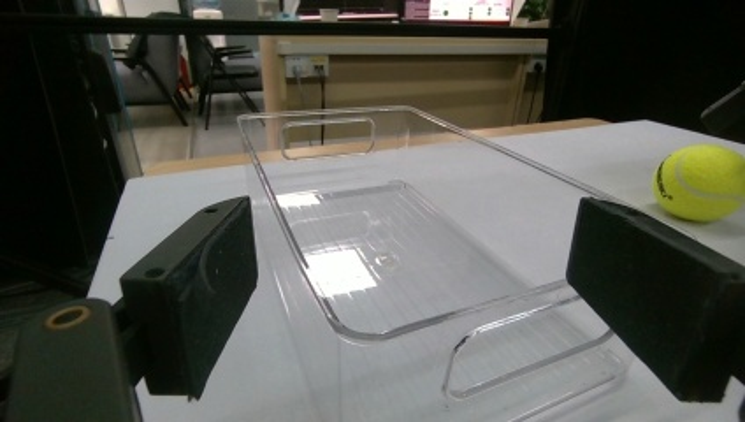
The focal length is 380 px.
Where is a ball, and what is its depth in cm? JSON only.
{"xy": [700, 181], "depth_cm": 31.6}
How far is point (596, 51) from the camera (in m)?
0.979
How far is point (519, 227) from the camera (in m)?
0.328
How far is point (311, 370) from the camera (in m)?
0.193
